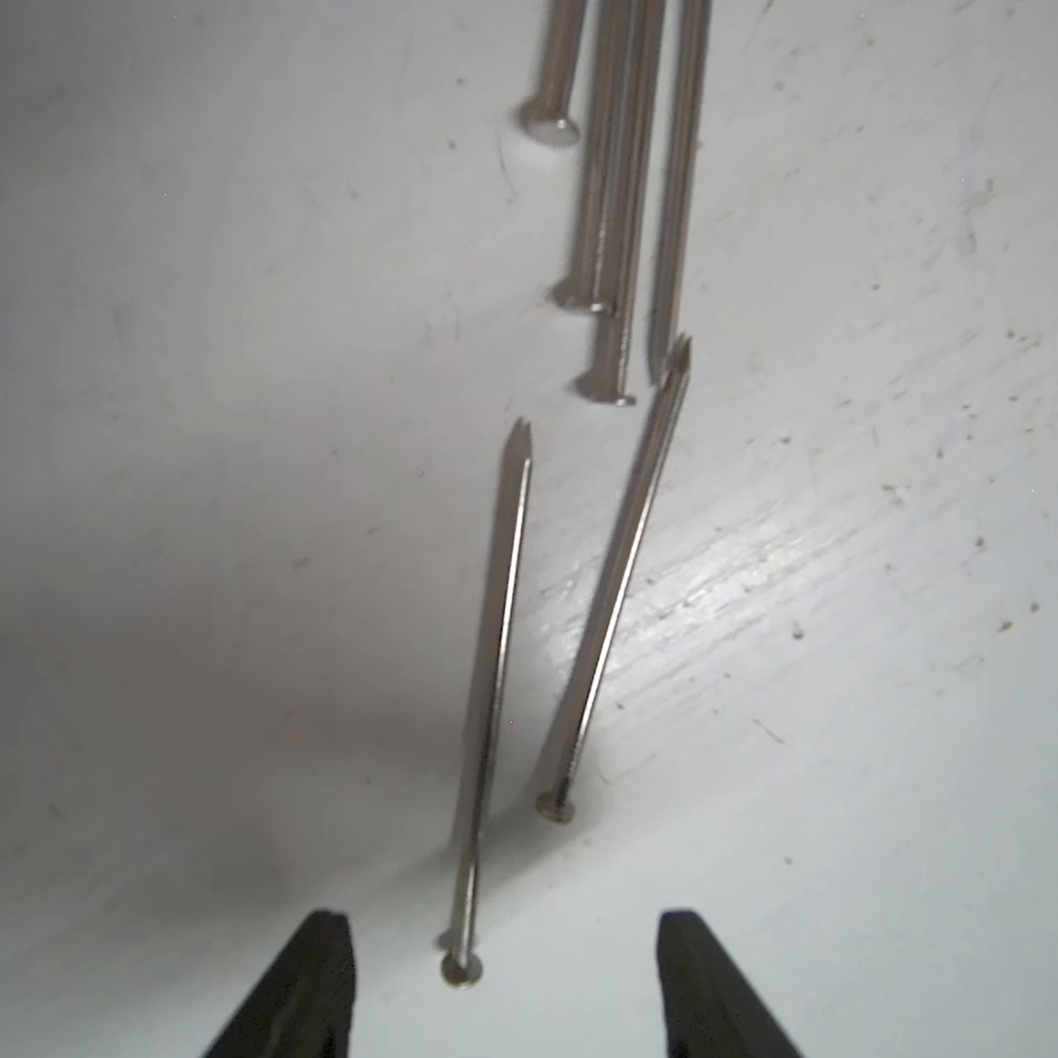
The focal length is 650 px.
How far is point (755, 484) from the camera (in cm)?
10.8
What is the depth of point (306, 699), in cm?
10.2
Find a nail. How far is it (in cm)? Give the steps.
Position in the image: (661, 418)
Opposite edges: (549, 817), (676, 341)
Span in the image = √((676 - 549)² + (817 - 341)²) = 493 px
Real span ≈ 7.5 cm
Distance from the camera = focal length × real span / span in the image = 650 × 7.5 / 493 = 9.9 cm
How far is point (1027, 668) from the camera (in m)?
0.13
